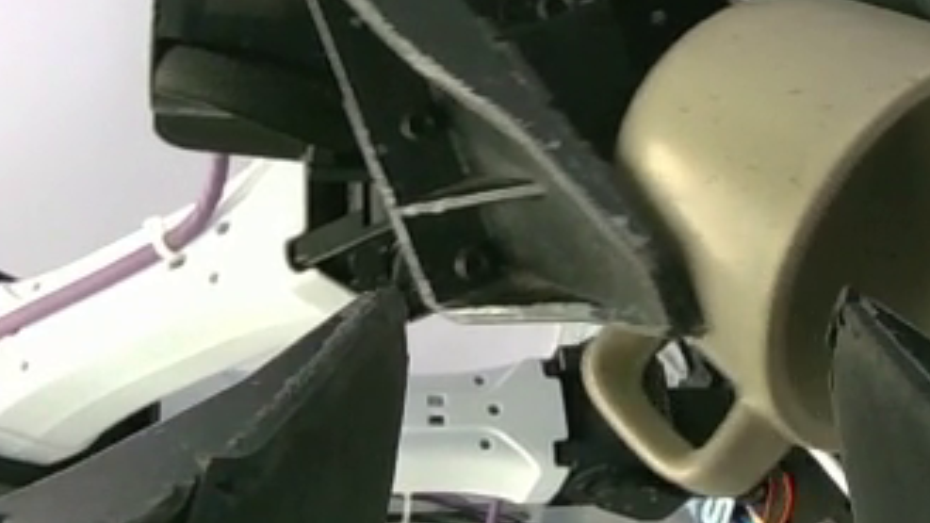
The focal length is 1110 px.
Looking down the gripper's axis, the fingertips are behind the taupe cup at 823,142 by 1.5 cm.
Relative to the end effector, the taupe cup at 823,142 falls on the right.
